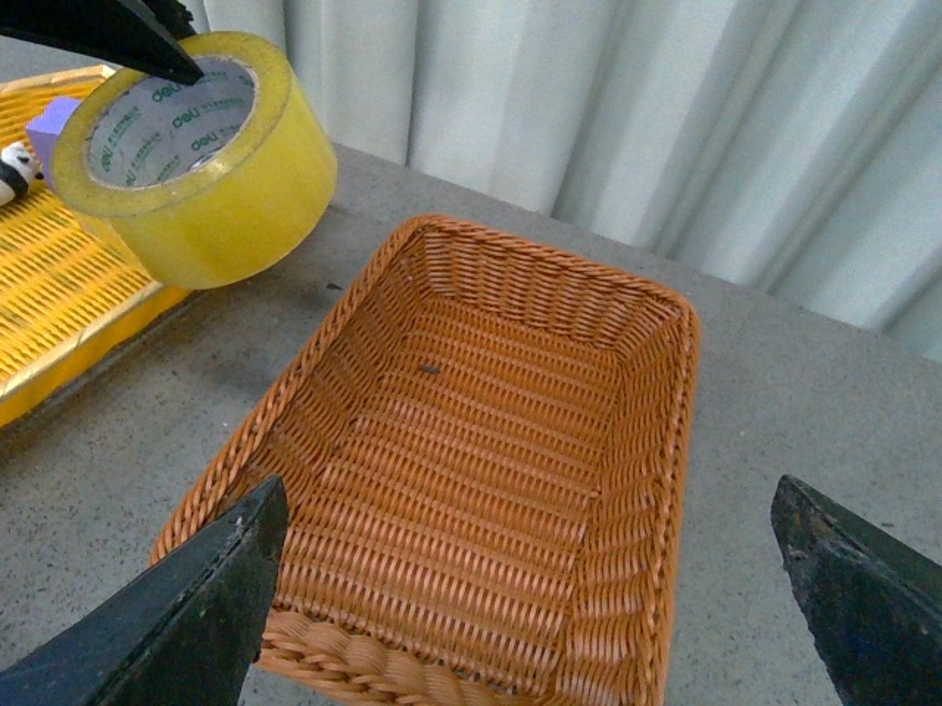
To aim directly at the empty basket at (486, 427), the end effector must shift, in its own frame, down.
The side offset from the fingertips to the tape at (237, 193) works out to 10.0 centimetres to the left.
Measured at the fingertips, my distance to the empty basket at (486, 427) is 30.8 centimetres.
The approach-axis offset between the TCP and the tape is 15.4 centimetres.
